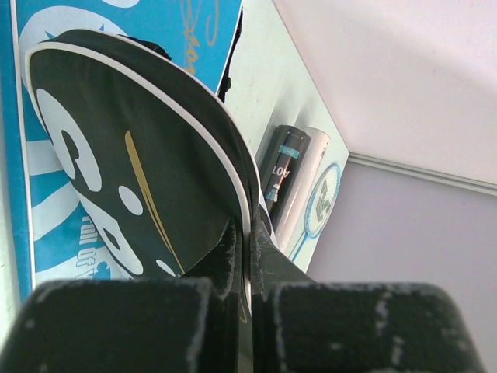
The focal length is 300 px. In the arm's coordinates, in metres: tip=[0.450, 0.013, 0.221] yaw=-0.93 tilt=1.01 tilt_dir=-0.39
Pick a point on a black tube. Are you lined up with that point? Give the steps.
Black tube: at (283, 159)
Spot straight below the gripper: (59, 153)
Offset right in the image: about 0.333 m
Offset up in the image: about -0.096 m
Image right, in the arm's axes = (cos(yaw), sin(yaw)) = (cos(-0.93), sin(-0.93)) = (0.598, -0.802)
Image up, in the arm's axes = (-sin(yaw), cos(yaw)) = (0.802, 0.598)
Move = offset right * image right + offset up * image up = 0.333 * (0.598, -0.802) + (-0.096) * (0.802, 0.598) = (0.122, -0.324) m
Target = tip + move = (0.450, 0.013) + (0.122, -0.324) = (0.572, -0.311) m
Distance to move = sqrt(0.122^2 + (-0.324)^2) = 0.346 m
Lined up (within 0.02 m)? 0.346 >= 0.02, so no
